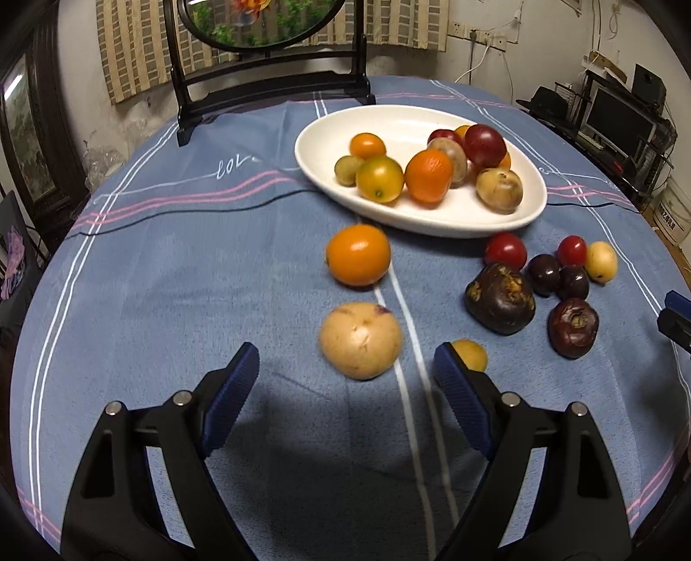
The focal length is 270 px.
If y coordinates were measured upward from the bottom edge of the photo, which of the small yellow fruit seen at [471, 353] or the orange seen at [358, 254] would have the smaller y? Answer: the small yellow fruit
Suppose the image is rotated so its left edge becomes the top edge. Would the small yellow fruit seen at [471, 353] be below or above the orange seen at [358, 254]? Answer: below
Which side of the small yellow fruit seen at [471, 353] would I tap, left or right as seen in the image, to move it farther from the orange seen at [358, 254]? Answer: left
